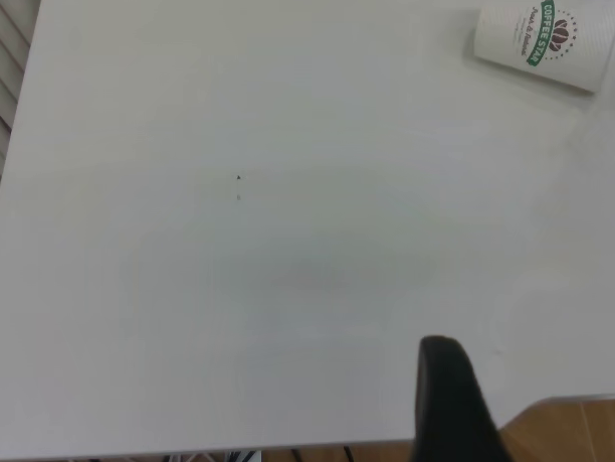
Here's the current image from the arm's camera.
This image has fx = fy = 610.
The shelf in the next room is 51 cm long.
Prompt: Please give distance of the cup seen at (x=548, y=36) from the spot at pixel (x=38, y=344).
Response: 508 mm

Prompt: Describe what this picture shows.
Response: A mostly empty white tabletop seen from above, with a white and green paper cup lying on its side in the upper right and a dark gripper finger at the bottom edge.

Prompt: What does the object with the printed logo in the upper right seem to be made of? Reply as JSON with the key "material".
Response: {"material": "paper"}

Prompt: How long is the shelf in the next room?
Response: 51 cm

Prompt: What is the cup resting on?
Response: The cup is lying on its side on a white tabletop.

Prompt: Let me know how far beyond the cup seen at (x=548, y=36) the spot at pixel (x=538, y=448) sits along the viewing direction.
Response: 885 mm

